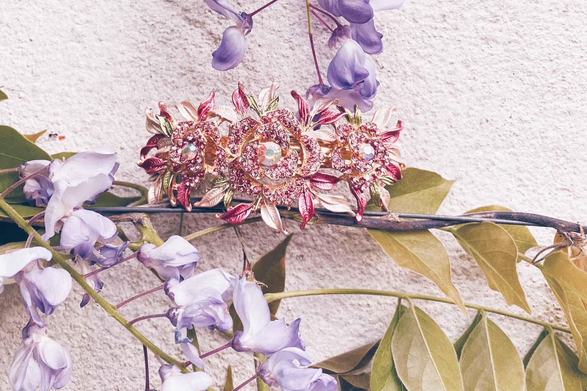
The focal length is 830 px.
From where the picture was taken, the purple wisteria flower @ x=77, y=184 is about 24.6 cm away.
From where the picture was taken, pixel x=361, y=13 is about 27.3 cm away.
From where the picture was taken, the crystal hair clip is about 27.7 cm away.
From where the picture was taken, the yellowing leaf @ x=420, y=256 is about 28.1 cm away.
